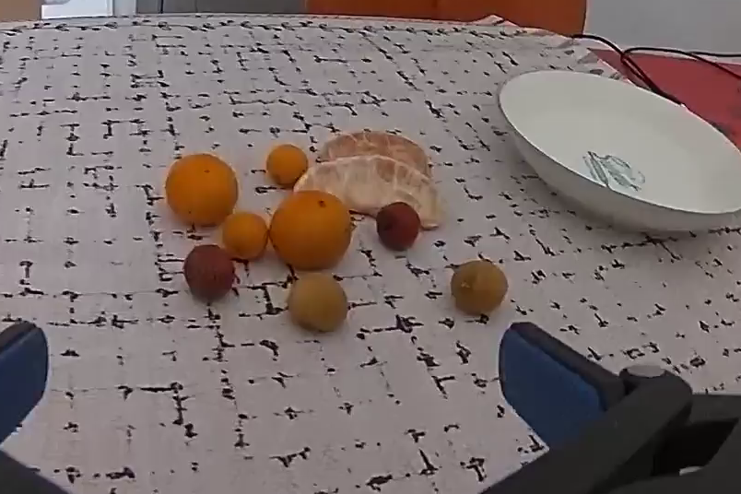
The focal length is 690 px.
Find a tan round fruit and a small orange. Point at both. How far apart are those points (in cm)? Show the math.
Tan round fruit: pixel (317, 300), depth ≈ 30.2 cm
Small orange: pixel (199, 180), depth ≈ 35.4 cm
Offset across the image ≈ 7.8 cm
Depth offset = 35.4 − 30.2 = 5.2 cm
Straight-line distance = √(offset across the image² + depth offset²) = √(7.8² + 5.2²) = 9.4 cm
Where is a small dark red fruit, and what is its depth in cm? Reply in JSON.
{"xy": [399, 226], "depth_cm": 36.1}
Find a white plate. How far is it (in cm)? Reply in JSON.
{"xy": [629, 155], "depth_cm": 48.2}
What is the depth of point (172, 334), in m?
0.296
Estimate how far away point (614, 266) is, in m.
0.368
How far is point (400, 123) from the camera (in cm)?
48.8
